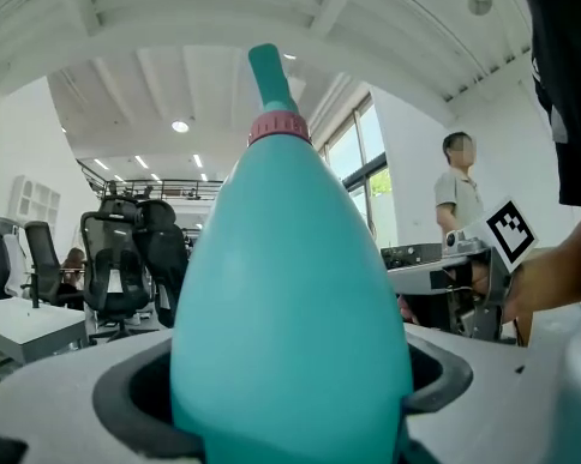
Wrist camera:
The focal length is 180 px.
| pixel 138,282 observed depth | 104 cm. |
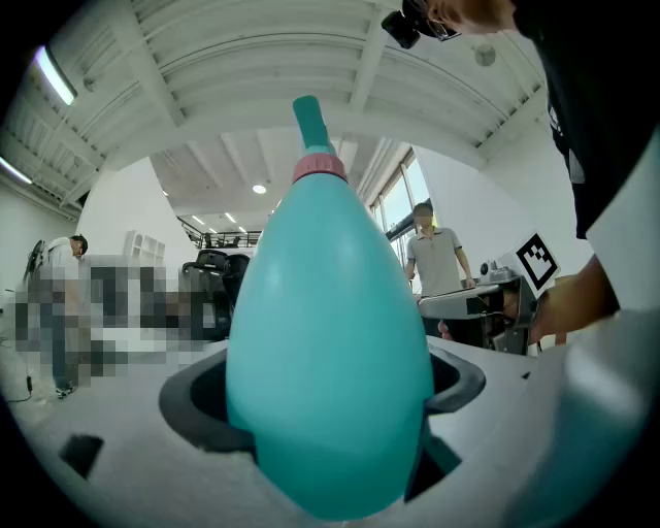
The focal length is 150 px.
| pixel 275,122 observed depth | 114 cm. |
